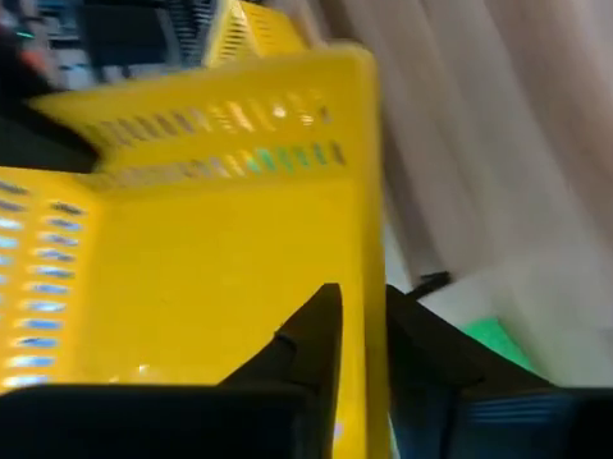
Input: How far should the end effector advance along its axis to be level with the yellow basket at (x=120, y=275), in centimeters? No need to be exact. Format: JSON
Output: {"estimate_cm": 6}
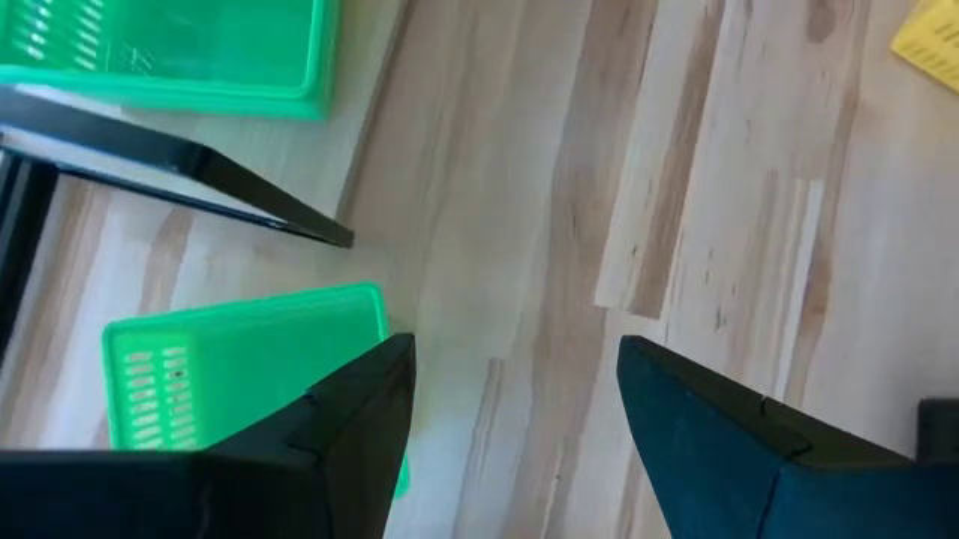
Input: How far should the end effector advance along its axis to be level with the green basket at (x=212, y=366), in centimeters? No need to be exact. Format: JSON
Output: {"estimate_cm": 17}
